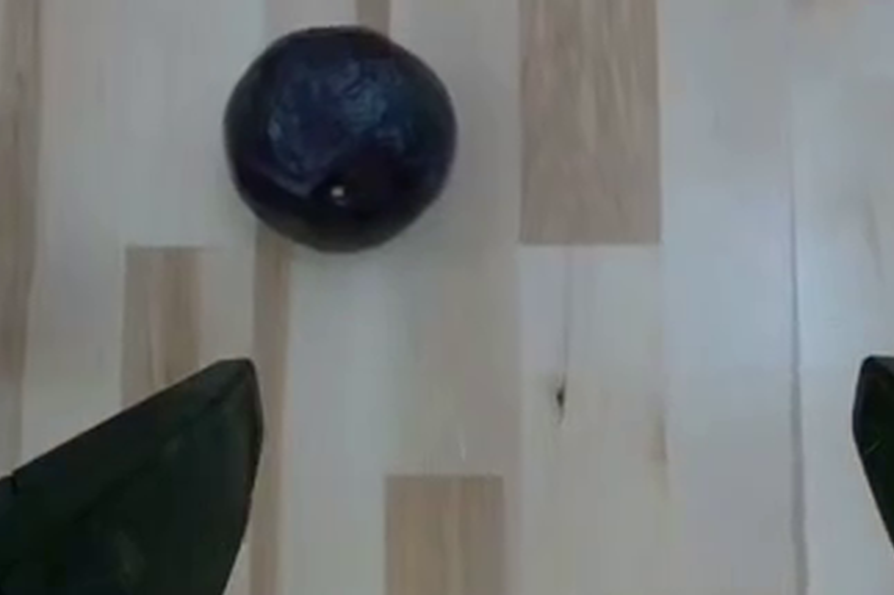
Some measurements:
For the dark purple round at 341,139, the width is 0.07 m.
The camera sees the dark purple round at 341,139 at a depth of 0.25 m.
